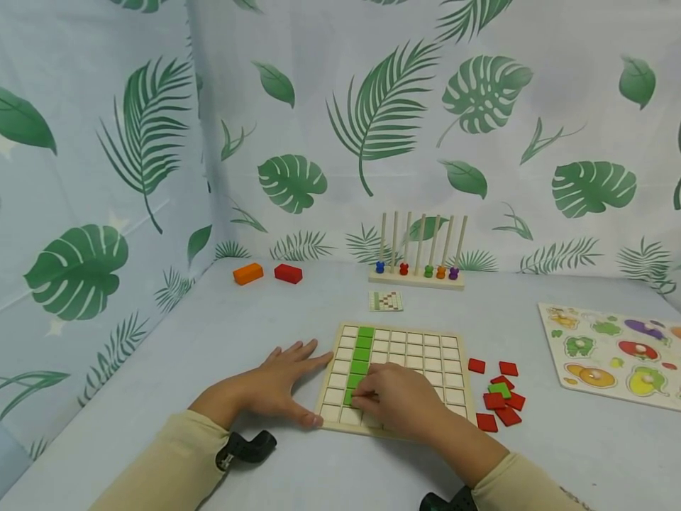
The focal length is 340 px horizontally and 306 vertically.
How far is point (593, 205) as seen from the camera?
26.10 inches

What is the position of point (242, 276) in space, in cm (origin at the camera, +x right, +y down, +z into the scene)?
(-21.8, 5.1, 77.0)

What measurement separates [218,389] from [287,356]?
12.8 centimetres

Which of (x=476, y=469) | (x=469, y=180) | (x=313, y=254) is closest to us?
(x=476, y=469)

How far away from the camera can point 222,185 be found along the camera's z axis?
75.9 cm

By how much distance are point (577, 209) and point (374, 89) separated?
1.576 ft

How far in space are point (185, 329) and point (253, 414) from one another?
10.64 inches

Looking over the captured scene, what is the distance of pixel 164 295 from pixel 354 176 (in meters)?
0.449

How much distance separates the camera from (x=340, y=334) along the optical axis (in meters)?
0.618

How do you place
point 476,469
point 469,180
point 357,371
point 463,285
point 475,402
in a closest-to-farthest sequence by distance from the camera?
point 476,469
point 475,402
point 357,371
point 469,180
point 463,285

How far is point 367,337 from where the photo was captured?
60.8 cm

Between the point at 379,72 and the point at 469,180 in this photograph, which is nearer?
the point at 379,72

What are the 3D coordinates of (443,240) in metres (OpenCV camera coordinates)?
(0.219, -0.036, 0.723)

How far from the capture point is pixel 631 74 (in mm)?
506

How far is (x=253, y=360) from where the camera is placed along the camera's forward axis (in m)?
0.577

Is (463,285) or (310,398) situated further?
(463,285)

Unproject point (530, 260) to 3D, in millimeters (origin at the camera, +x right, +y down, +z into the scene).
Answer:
(431, 14, 767)

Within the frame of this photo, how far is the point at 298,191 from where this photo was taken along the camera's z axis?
0.735m

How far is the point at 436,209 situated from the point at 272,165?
13.84 inches

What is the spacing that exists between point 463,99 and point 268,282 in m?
0.554

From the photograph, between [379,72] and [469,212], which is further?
[469,212]

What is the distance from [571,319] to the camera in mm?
640

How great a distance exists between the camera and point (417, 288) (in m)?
0.741
